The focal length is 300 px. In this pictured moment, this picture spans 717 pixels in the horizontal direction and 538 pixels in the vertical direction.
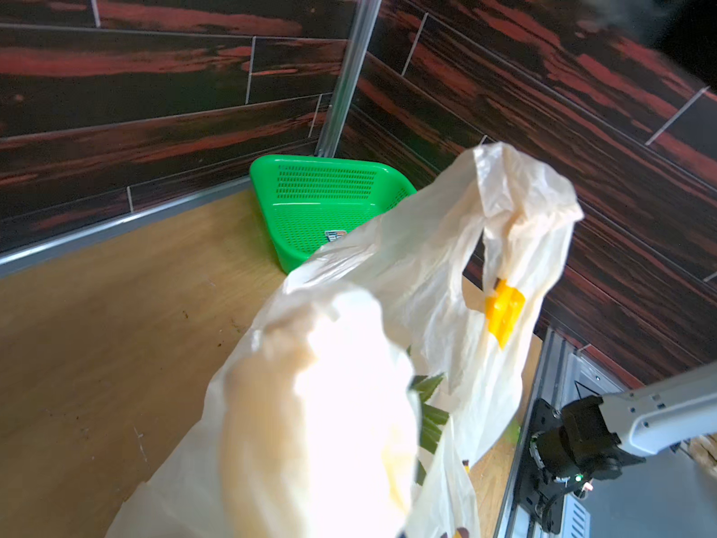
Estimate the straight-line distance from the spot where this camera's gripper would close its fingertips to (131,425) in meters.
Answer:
0.374

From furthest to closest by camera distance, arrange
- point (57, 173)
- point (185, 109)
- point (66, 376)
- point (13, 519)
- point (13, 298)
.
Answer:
1. point (185, 109)
2. point (57, 173)
3. point (13, 298)
4. point (66, 376)
5. point (13, 519)

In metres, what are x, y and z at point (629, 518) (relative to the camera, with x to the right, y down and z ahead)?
(0.442, 0.382, 0.500)

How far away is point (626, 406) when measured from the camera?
0.396 meters

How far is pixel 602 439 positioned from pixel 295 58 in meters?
0.770

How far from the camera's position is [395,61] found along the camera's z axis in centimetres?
67.6

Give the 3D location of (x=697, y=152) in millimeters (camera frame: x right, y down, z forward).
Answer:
(527, -170, 487)

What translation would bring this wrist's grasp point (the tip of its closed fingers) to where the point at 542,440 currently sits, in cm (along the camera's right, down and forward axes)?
(29.8, 20.7, 39.6)

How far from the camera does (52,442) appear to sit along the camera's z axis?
30.4cm

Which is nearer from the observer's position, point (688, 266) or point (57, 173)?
point (57, 173)

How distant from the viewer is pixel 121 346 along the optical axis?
38.0 cm

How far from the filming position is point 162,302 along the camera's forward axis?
17.10 inches

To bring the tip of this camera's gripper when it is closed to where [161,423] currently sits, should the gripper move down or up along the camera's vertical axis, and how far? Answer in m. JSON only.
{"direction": "down", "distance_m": 0.121}

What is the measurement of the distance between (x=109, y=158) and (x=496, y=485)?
73.4 centimetres

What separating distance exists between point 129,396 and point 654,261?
0.860 metres

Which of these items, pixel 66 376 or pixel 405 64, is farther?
pixel 405 64

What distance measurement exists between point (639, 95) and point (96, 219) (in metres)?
0.898

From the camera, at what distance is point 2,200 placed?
0.370 meters

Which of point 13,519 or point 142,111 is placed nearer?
point 13,519

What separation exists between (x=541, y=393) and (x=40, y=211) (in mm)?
879

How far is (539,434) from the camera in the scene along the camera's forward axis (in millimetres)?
512

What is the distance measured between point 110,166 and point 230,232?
0.642 feet

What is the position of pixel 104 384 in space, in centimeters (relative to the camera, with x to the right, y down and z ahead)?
(-30.6, 13.0, 35.0)

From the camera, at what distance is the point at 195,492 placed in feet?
0.258

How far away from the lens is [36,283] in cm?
39.0

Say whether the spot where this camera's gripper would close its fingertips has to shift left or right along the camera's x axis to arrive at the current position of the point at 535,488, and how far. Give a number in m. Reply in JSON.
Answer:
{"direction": "right", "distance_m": 0.045}

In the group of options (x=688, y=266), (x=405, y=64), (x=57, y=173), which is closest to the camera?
(x=57, y=173)
